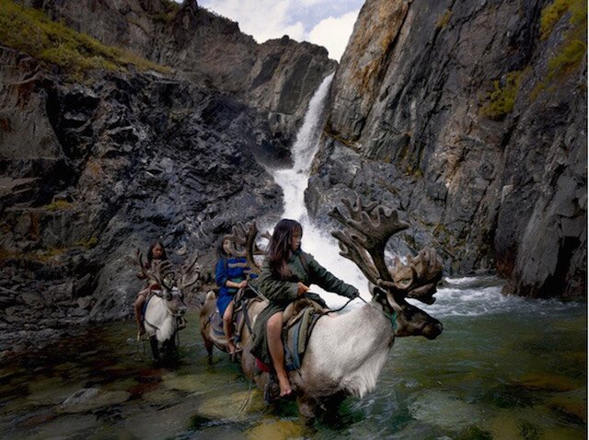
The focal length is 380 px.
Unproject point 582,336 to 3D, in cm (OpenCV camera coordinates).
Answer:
(535, 217, 713)

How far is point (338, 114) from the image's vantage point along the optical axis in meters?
27.8

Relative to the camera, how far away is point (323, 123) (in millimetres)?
31156

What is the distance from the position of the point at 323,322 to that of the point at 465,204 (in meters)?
16.6

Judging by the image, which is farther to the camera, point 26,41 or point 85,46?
point 85,46

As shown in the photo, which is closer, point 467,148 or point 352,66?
point 467,148

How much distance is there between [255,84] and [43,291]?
29735mm

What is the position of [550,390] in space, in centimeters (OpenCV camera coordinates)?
(321, 214, 480)

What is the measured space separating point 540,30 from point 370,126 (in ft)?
33.2

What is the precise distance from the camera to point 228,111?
1231 inches

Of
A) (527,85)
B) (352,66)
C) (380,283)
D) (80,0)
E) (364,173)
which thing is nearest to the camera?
(380,283)

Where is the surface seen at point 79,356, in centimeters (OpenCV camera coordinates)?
(-537, 342, 959)

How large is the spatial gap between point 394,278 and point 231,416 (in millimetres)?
2781

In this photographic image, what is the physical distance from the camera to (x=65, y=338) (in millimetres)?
11977

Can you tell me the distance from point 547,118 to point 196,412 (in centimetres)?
1568

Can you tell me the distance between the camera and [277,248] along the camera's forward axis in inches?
177

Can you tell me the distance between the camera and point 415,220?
20141 millimetres

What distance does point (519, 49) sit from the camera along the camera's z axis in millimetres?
19484

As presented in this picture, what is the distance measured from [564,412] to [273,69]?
40.2 metres

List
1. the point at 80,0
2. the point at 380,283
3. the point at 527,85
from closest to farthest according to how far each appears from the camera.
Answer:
the point at 380,283, the point at 527,85, the point at 80,0

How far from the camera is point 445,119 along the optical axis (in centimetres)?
2145

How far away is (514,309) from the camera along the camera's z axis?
10.2 meters

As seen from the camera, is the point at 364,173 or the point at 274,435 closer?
the point at 274,435
